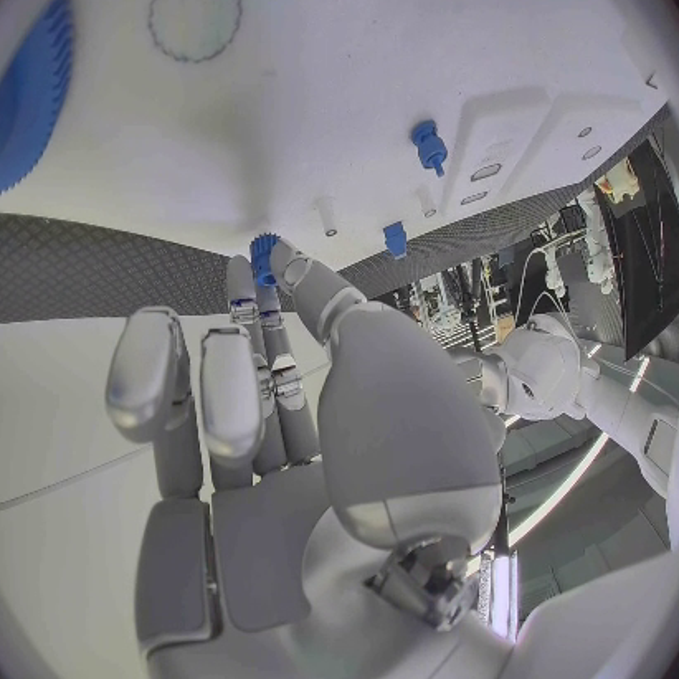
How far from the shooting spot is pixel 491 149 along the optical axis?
10.1cm

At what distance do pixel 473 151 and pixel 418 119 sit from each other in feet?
0.16

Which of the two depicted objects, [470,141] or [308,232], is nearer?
[470,141]

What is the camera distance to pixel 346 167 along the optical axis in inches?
4.13

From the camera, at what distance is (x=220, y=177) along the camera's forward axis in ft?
0.26

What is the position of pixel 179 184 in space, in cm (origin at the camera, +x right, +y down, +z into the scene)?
(-6.9, -5.4, 7.2)

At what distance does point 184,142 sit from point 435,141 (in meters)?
0.11

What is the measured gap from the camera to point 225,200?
3.76 inches

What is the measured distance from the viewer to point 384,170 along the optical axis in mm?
115

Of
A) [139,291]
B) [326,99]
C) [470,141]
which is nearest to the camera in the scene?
[326,99]

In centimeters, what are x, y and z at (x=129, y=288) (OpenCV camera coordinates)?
(-16.6, -3.2, 12.7)

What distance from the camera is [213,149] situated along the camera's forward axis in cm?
6.5

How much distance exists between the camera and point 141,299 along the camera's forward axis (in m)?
0.15

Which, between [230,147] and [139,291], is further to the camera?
[139,291]

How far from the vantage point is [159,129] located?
4.6 cm

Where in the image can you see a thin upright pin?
(327, 215)

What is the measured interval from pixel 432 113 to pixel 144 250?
173 millimetres

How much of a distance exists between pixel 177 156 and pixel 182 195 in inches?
0.89
